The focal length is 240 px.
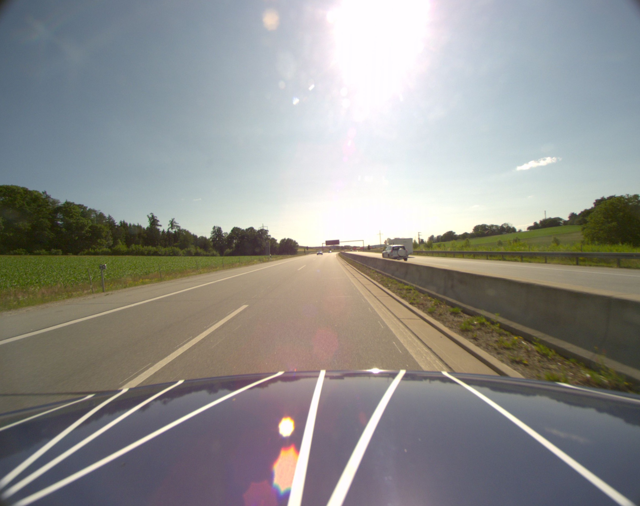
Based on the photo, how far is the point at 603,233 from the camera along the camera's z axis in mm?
71967

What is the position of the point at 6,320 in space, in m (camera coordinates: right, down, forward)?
(-8.56, 1.85, 6.58)

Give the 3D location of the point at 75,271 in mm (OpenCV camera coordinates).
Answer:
(-34621, 2645, 33988)

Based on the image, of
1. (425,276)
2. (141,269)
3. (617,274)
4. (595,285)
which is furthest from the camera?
(141,269)

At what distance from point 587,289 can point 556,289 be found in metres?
0.89

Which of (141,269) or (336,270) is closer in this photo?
(336,270)

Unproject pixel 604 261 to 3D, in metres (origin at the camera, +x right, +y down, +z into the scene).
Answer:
(17.60, 0.54, 14.35)

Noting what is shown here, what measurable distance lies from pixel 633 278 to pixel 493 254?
12.3m

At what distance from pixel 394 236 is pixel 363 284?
26.5 metres

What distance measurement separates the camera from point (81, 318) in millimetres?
6534

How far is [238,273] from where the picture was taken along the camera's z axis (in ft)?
60.5

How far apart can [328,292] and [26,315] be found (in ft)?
30.5

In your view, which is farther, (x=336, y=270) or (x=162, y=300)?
(x=336, y=270)

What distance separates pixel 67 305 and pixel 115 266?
46.3 m

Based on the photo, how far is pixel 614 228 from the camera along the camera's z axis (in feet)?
228

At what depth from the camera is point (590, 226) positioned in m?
77.3

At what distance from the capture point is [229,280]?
1418 centimetres

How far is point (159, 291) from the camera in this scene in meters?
10.8

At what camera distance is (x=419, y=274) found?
7892 millimetres

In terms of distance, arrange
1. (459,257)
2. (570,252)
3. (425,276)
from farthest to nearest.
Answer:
1. (459,257)
2. (570,252)
3. (425,276)

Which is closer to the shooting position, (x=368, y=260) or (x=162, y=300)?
(x=162, y=300)

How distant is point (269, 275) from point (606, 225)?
341 ft

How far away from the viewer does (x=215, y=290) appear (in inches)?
419
